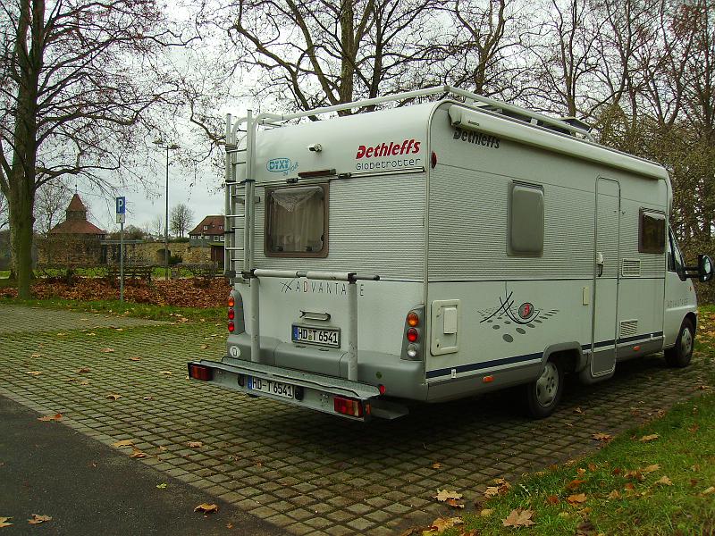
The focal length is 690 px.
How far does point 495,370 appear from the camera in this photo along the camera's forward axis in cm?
587

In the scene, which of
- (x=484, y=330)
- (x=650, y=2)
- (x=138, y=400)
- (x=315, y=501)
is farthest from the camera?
(x=650, y=2)

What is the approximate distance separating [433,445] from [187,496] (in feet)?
7.32

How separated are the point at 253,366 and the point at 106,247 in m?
42.2

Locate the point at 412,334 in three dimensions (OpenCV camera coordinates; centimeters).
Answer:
(42, 50, 521)

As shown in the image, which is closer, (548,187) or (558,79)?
(548,187)

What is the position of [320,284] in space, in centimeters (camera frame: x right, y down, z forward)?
(-32, 14, 591)

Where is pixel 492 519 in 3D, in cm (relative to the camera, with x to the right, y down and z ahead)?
(81, 152, 415)

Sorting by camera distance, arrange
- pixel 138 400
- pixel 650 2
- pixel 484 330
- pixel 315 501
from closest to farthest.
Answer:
pixel 315 501
pixel 484 330
pixel 138 400
pixel 650 2

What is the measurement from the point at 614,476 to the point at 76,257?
106ft

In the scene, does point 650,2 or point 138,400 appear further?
point 650,2

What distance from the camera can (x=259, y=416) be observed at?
6.88 m

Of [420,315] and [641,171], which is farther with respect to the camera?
[641,171]

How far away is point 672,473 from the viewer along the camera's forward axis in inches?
173

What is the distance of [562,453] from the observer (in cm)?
567

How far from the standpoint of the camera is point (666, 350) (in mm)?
9375

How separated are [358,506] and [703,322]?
11.7 m

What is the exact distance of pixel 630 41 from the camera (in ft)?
72.9

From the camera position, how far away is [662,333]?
8.60m

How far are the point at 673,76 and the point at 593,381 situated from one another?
59.2 ft

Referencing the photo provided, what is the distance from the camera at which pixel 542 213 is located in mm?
6379

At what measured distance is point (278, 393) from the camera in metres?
5.63

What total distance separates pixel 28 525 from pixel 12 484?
2.61ft
